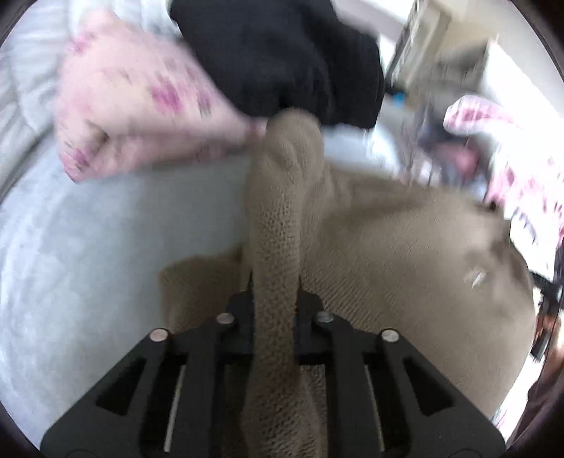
(1) Estimate the real-world distance between the black garment at x=282, y=60 and the pale grey bed cover at x=88, y=247.
Solution: Roughly 0.293 m in a straight line.
(2) Which is the closer of the two, the pale grey bed cover at x=88, y=247 or the spot at pixel x=229, y=90?
Solution: It looks like the pale grey bed cover at x=88, y=247 is nearer.
(3) What's the depth of the black garment at x=282, y=60 in this frame?
Solution: I'd say 0.207 m.
(4) If I'm looking through this camera, how far away is the spot at pixel x=198, y=246?
Solution: Its depth is about 0.190 m.
(5) between the spot at pixel x=290, y=222 and the spot at pixel x=205, y=150 which is further from camera
Solution: The spot at pixel x=205, y=150 is the more distant one.
